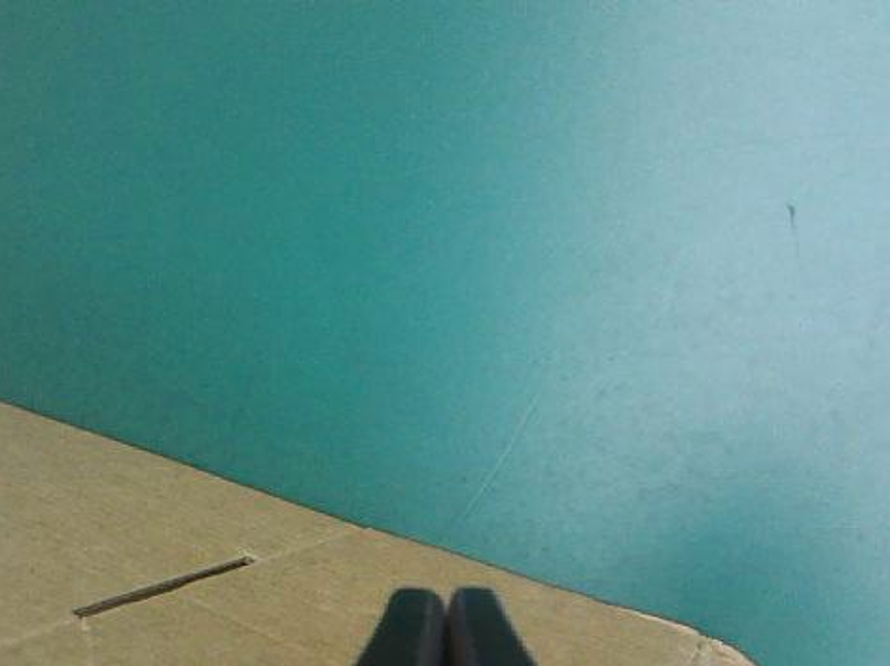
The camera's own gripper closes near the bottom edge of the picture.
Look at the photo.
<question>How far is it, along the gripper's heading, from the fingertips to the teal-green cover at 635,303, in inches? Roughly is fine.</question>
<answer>6 inches</answer>
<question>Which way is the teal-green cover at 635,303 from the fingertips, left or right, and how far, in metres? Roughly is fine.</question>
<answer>right 0.05 metres</answer>
